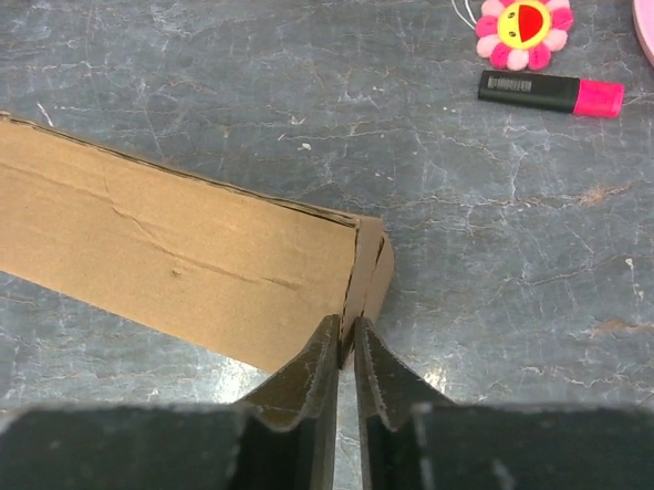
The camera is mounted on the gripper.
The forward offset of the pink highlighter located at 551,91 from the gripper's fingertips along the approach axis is 23.3 centimeters.
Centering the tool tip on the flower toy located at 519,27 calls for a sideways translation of 13.4 centimeters to the right.
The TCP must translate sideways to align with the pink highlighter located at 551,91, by 15.6 centimeters to the right.
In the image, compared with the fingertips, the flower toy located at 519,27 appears higher.
